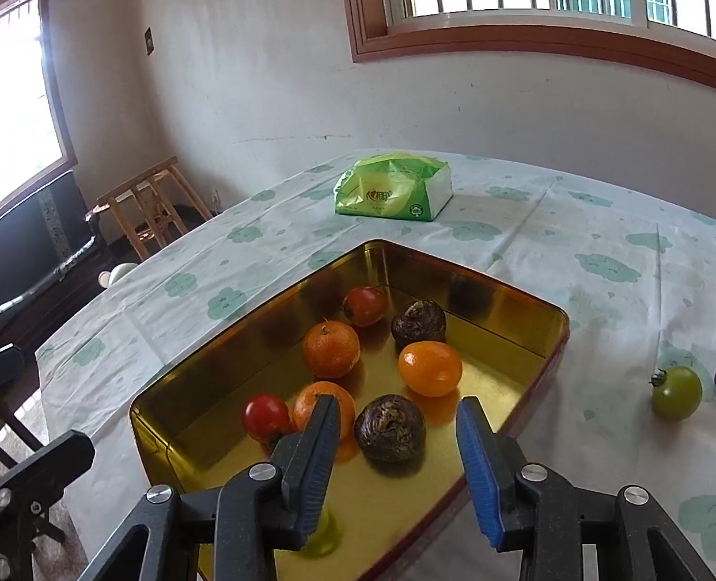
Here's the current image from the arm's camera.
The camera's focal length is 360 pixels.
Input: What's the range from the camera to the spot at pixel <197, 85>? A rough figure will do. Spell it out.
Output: One thousand five hundred seventy-five millimetres
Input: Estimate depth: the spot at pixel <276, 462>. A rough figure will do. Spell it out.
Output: Eighty-one millimetres
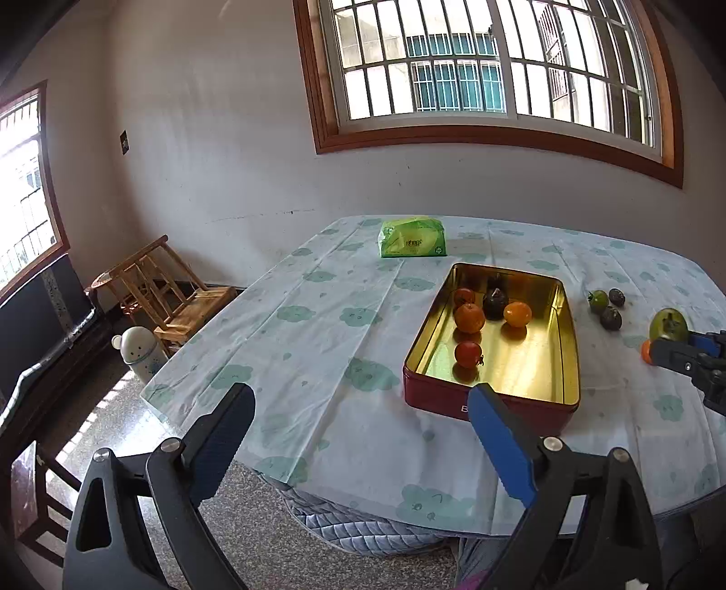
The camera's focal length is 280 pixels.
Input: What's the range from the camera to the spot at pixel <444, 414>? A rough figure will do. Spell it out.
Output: Two hundred fifty-three millimetres
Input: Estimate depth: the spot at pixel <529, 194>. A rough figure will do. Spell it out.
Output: Seven hundred ninety-four millimetres
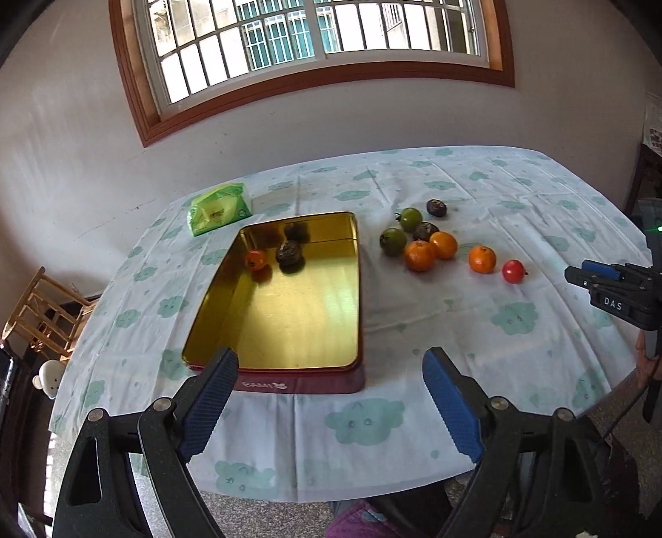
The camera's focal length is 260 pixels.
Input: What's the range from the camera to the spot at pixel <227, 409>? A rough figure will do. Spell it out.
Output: Two hundred twenty-one millimetres
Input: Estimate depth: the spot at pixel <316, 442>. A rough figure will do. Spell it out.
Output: One hundred eighty-nine millimetres
